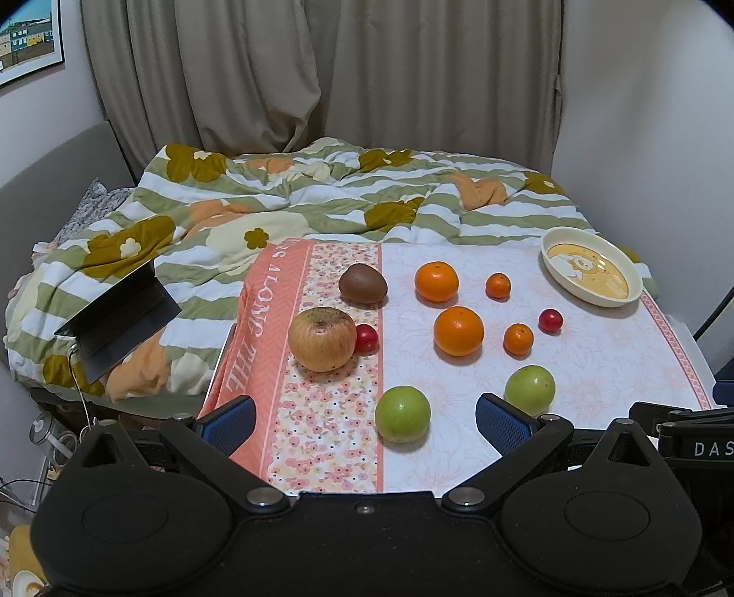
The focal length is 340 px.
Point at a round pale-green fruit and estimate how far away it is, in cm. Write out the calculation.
Pixel: (403, 414)
Opposite edges: (403, 385), (403, 443)
Apparent span = 443 − 385 = 58 px
Physical span ≈ 5.2 cm
Distance = focal length × physical span ÷ apparent span = 340 × 5.2 ÷ 58 = 30.5 cm
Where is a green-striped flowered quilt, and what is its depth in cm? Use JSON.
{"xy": [320, 193], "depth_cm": 100.8}
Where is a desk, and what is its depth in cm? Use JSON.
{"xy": [596, 367], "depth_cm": 36.1}
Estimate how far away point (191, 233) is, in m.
0.880
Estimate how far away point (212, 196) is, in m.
0.977
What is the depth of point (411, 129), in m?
1.401
